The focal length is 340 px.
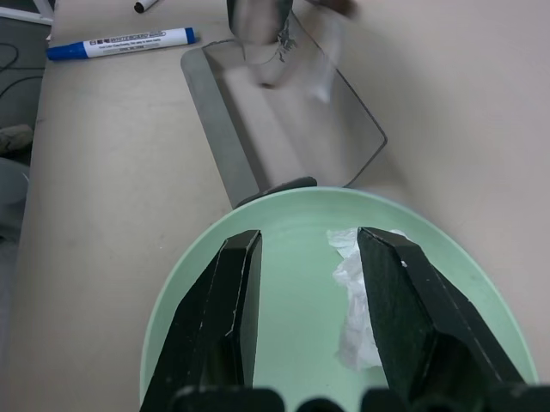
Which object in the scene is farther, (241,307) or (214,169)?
(214,169)

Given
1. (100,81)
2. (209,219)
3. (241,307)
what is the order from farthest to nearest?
(100,81) > (209,219) > (241,307)

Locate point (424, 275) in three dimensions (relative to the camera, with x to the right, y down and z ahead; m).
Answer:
(0.032, 0.015, 0.071)

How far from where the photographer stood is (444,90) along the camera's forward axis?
0.273 meters

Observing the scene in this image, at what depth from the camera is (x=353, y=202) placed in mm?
196

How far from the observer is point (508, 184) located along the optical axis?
234 millimetres

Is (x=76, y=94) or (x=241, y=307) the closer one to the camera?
(x=241, y=307)

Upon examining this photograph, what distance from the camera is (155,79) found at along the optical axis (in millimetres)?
259

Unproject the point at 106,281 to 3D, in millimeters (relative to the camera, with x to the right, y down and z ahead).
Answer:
(-90, 41, 182)

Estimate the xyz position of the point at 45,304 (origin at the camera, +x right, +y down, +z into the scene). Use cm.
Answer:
(-11.8, 5.1, 17.4)

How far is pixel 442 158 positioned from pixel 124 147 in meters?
0.222

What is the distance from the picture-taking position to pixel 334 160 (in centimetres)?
23.2

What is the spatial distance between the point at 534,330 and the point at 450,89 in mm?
186

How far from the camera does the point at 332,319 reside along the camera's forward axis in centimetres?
18.0

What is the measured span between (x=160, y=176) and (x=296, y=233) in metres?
0.096

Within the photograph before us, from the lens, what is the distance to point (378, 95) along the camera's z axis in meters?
0.265

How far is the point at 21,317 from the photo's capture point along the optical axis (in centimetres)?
17.0

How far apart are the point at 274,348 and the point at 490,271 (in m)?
0.139

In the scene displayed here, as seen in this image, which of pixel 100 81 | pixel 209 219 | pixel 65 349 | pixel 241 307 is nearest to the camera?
pixel 241 307

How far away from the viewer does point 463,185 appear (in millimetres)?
231

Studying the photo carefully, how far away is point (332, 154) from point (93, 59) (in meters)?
0.202

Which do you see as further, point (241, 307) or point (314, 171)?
point (314, 171)
